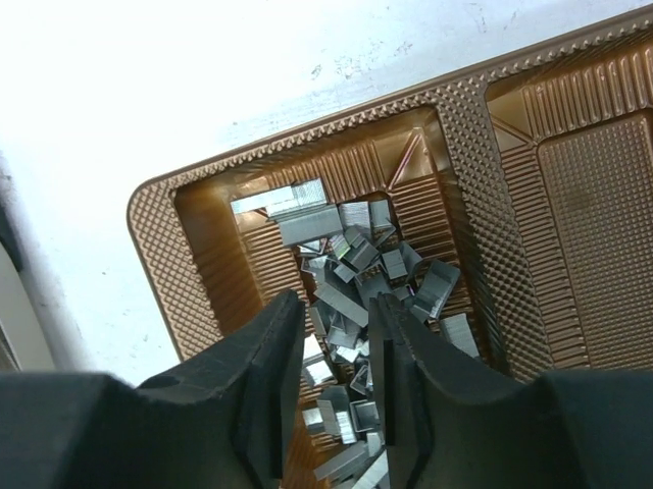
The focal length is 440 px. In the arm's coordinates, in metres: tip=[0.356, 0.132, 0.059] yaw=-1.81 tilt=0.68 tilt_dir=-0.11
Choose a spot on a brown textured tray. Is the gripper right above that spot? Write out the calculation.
Brown textured tray: pixel (571, 167)
Going straight down, the gripper lands at: (347, 267)
Gap right in the image: about 0.093 m
Gap up in the image: about 0.042 m
Image right, in the arm's axes = (cos(yaw), sin(yaw)) = (cos(-1.81), sin(-1.81)) = (-0.237, -0.972)
Image up, in the arm's axes = (-sin(yaw), cos(yaw)) = (0.972, -0.237)
Move = gap right * image right + gap up * image up = 0.093 * (-0.237, -0.972) + 0.042 * (0.972, -0.237) = (0.019, -0.100) m
New position = tip + move = (0.356, 0.132) + (0.019, -0.100) = (0.375, 0.032) m
Distance to move = sqrt(0.019^2 + (-0.100)^2) = 0.102 m
Lined up (within 0.02 m)? 0.102 >= 0.02, so no
